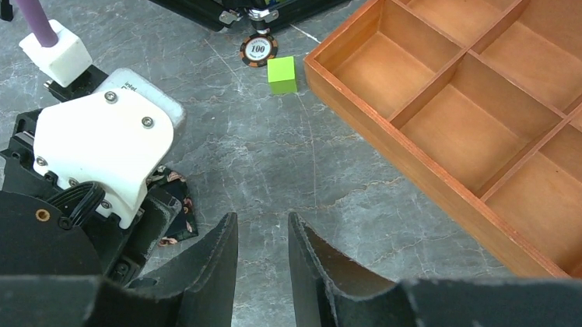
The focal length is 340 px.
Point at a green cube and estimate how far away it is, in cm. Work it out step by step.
Pixel: (282, 82)
Edges: (280, 58), (283, 93)
Size in pixels = √((283 − 280)² + (93 − 58)²) = 35 px
Actual size ≈ 3.2 cm
Depth = focal length × actual size / size in pixels = 340 × 3.2 / 35 = 31.1 cm
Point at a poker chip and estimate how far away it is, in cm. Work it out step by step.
Pixel: (259, 47)
Edges: (240, 50), (277, 50)
Size in pixels = 277 − 240 = 37 px
Actual size ≈ 4.0 cm
Depth = focal length × actual size / size in pixels = 340 × 4.0 / 37 = 36.8 cm
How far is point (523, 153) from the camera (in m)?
0.243
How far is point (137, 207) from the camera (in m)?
0.171
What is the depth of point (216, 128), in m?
0.337
